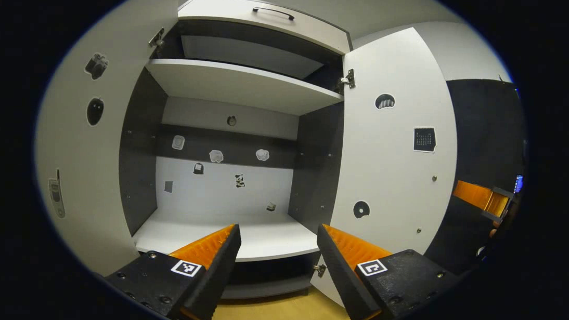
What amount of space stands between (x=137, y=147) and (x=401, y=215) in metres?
0.541

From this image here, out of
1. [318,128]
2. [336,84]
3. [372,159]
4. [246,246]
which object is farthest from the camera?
[318,128]

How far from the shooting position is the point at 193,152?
18.54 inches

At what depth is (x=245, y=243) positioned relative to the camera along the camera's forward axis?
35.2 cm

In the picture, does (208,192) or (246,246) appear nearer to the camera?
(246,246)

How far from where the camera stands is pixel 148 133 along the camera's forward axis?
324 mm

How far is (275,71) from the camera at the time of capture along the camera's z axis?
546 mm

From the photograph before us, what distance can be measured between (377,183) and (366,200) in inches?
1.72

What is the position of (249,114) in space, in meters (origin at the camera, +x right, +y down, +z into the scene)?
(-0.118, -0.175, 0.533)

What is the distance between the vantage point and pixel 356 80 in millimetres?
326

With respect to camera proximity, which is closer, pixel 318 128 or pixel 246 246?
pixel 246 246

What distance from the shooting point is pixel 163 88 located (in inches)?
13.39

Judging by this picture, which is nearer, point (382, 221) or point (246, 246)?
point (382, 221)

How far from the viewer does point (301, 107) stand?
492 millimetres

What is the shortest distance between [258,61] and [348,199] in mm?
549

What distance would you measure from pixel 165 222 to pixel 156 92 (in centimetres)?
41.3

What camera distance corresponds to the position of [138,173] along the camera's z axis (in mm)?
280

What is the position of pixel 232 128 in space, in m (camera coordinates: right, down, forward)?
(-0.172, -0.119, 0.517)

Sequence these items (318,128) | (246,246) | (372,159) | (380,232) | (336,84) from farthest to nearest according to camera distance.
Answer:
(318,128) → (336,84) → (246,246) → (372,159) → (380,232)

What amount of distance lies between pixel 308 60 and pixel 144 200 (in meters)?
0.675

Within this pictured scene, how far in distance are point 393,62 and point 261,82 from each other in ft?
0.972

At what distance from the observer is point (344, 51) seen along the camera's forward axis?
35.6 cm

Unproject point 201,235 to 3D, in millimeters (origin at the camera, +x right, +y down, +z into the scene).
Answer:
(-213, 226, 352)
